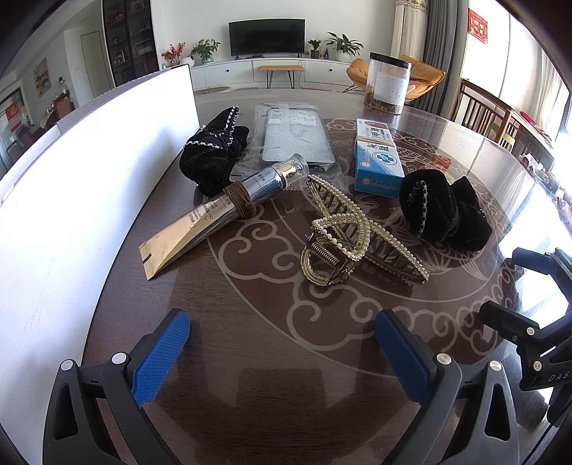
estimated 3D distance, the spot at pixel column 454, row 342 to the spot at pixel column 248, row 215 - 167 millimetres
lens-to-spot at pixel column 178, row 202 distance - 170 millimetres
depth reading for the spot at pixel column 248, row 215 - 150 millimetres
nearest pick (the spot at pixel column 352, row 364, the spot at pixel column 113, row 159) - The spot at pixel column 352, row 364
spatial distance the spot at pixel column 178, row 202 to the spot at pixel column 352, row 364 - 174 millimetres
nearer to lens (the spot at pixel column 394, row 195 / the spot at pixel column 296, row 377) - The spot at pixel column 296, row 377
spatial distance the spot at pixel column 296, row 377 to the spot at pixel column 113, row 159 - 188 millimetres
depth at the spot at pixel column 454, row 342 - 98 millimetres
